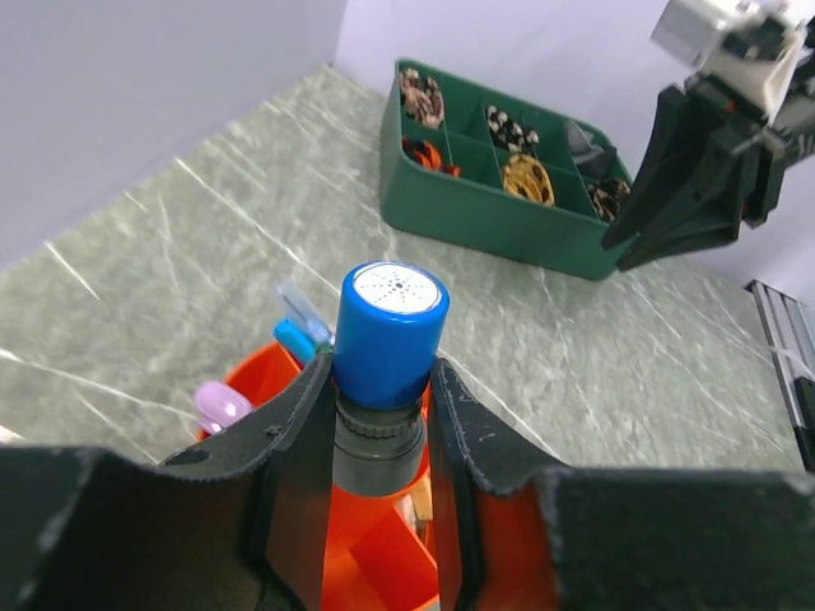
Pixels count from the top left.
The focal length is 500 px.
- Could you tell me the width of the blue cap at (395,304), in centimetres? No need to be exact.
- About 3 centimetres.
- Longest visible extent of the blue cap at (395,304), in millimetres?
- About 39 millimetres.
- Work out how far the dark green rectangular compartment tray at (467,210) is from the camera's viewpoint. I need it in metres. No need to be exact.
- About 0.49 metres.
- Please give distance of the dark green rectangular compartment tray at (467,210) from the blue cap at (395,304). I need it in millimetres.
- About 391 millimetres.
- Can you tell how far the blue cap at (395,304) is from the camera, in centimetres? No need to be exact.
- About 12 centimetres.
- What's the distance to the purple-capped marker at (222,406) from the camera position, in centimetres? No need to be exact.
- About 20 centimetres.
